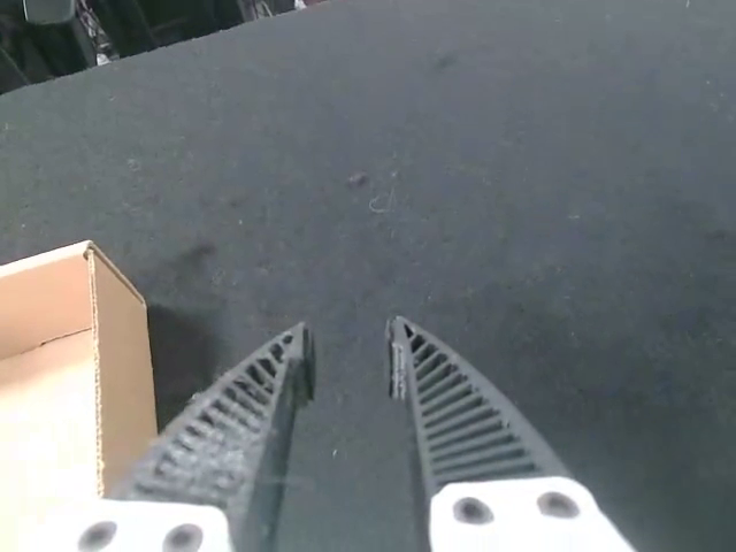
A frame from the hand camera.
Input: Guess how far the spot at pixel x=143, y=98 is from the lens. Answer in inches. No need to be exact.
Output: 13 inches
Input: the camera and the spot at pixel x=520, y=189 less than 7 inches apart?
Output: no
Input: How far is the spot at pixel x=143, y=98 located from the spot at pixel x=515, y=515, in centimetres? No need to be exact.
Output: 34 centimetres
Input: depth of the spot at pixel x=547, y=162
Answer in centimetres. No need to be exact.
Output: 27 centimetres
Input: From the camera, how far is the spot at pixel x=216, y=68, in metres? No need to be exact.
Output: 0.34 metres
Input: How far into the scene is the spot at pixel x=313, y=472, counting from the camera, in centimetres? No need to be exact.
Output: 20 centimetres
